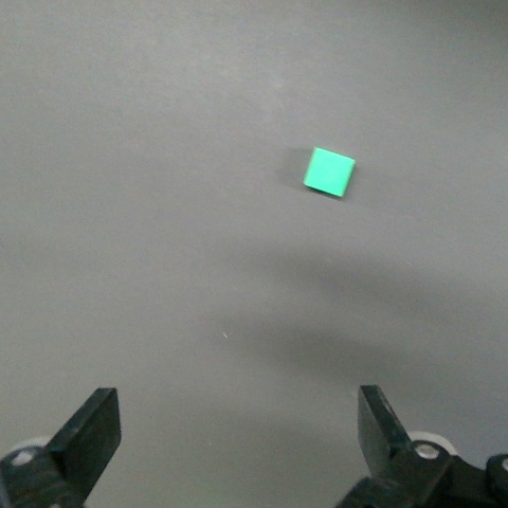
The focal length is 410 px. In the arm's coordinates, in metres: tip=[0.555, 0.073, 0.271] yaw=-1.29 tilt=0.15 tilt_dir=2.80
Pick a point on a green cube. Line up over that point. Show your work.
Green cube: at (329, 171)
Spot straight below the gripper: (278, 264)
Gap right in the image: about 0.049 m
Gap up in the image: about 0.092 m
Image right, in the arm's axes = (cos(yaw), sin(yaw)) = (cos(-1.29), sin(-1.29)) = (0.277, -0.961)
Image up, in the arm's axes = (-sin(yaw), cos(yaw)) = (0.961, 0.277)
Move = gap right * image right + gap up * image up = 0.049 * (0.277, -0.961) + 0.092 * (0.961, 0.277) = (0.102, -0.022) m
Target = tip + move = (0.555, 0.073) + (0.102, -0.022) = (0.657, 0.051) m
Length of the move = sqrt(0.102^2 + (-0.022)^2) = 0.104 m
Lined up already (within 0.02 m)? 0.104 >= 0.02, so no
